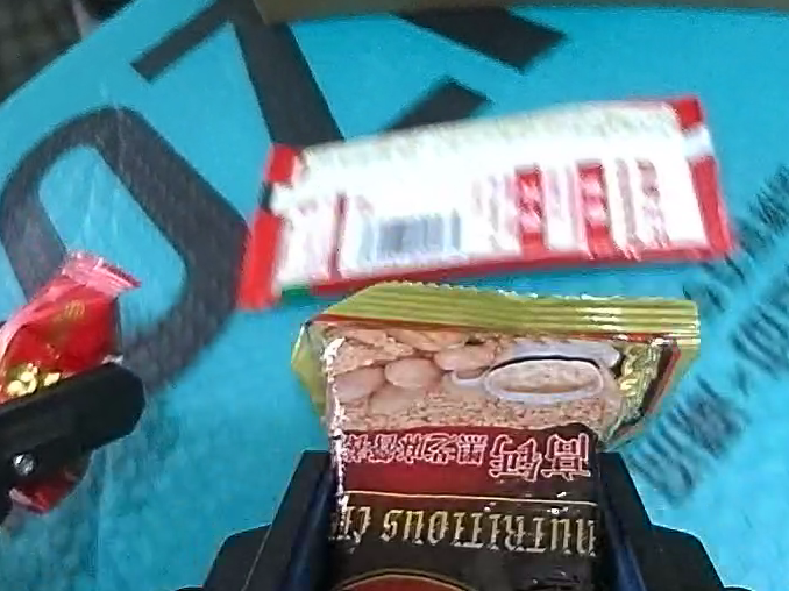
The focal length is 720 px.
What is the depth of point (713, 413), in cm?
15.6
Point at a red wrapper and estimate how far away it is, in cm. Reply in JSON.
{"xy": [59, 333], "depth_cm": 14.9}
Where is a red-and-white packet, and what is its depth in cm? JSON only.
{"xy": [609, 182], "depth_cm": 18.8}
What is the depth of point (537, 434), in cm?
10.8
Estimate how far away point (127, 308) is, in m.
0.22
